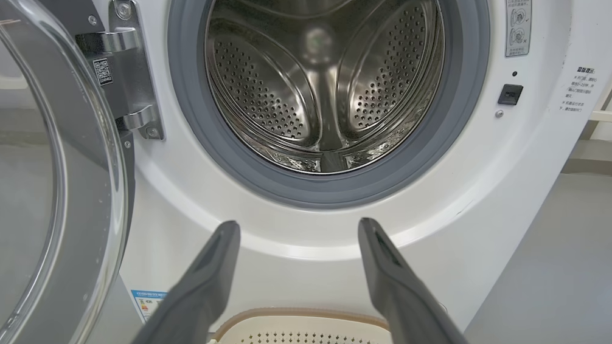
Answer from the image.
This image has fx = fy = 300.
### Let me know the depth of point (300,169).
Its depth is about 42.1 centimeters.

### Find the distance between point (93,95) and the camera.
Around 15.8 centimeters.

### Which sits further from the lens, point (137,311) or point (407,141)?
Point (137,311), by depth.

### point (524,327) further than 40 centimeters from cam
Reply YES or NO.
YES

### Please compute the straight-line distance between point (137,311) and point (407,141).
About 50.9 centimeters, straight-line.

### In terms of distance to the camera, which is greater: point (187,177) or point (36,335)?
Looks like point (187,177).

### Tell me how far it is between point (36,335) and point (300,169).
Around 31.0 centimeters.

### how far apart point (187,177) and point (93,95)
Estimated: 22.5 centimeters.

